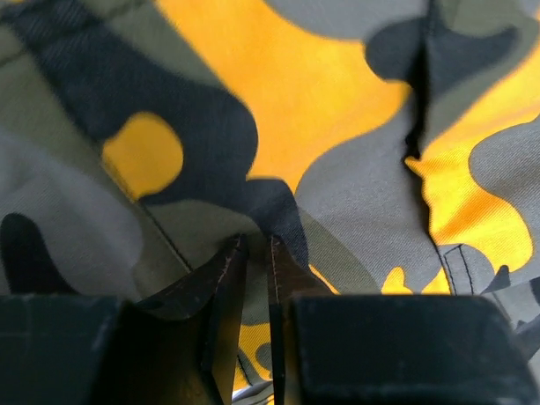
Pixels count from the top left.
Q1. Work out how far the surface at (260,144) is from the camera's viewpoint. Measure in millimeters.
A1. roughly 132 millimeters

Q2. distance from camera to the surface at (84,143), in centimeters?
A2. roughly 12.1 centimeters

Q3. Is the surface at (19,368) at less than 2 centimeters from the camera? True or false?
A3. false

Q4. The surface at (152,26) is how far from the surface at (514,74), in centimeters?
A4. roughly 13.5 centimeters

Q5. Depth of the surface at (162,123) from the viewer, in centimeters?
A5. roughly 12.4 centimeters

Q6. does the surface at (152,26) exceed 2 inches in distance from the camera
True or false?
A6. true

